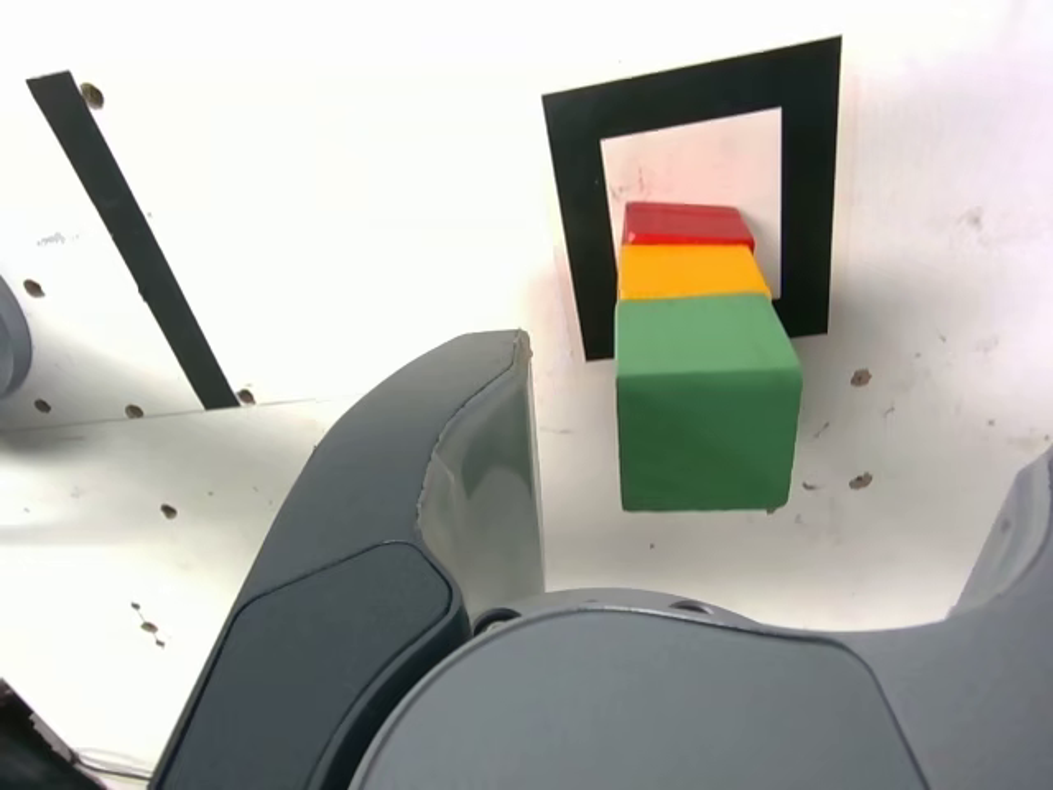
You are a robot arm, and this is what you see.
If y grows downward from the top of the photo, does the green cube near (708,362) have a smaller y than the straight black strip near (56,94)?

No

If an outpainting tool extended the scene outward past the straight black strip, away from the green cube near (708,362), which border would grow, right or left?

Left

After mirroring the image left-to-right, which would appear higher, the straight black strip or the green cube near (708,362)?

The straight black strip

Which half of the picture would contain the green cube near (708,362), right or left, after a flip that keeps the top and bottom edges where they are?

Left

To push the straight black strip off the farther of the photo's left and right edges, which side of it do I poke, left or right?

Left

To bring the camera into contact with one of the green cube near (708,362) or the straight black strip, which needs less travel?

The green cube

